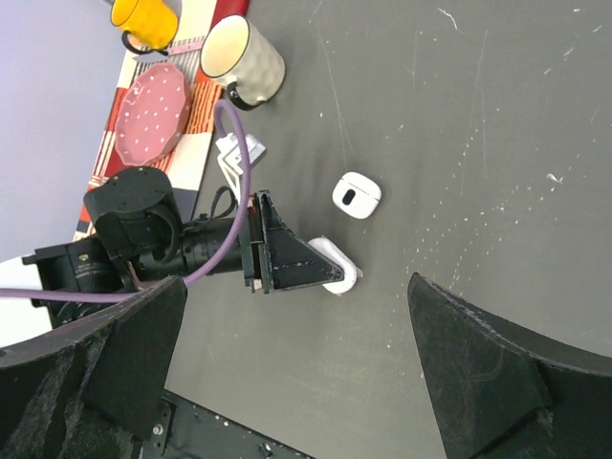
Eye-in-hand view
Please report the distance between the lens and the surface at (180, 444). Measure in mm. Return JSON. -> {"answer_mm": 502}
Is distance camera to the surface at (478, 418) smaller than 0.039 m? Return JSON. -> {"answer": false}
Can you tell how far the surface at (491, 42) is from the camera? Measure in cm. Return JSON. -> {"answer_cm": 38.6}
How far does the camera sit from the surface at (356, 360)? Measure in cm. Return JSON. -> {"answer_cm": 39.8}
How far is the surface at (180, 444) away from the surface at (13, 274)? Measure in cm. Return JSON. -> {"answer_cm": 32.5}
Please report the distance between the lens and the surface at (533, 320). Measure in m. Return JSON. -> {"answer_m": 0.320}
